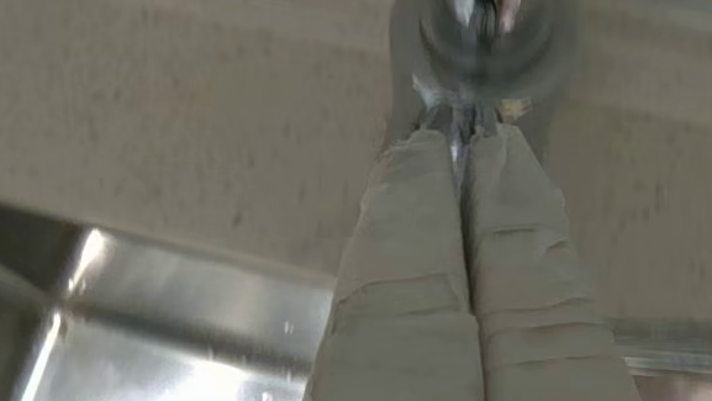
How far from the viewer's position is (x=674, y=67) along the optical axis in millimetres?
278

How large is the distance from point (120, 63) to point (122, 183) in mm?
52

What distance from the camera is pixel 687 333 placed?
0.273 metres

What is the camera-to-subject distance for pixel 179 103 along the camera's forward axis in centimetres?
31.8

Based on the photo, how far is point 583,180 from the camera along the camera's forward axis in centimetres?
29.7

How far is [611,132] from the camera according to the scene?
0.300m

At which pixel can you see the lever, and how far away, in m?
(683, 351), 0.267 m

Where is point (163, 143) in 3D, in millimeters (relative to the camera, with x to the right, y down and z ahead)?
(-75, -22, 313)

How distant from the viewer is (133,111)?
31.8cm

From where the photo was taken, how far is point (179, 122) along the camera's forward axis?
0.316 meters

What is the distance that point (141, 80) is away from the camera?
1.055ft

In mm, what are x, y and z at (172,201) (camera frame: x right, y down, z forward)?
(-70, 0, 306)

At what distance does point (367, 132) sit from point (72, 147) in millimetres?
115
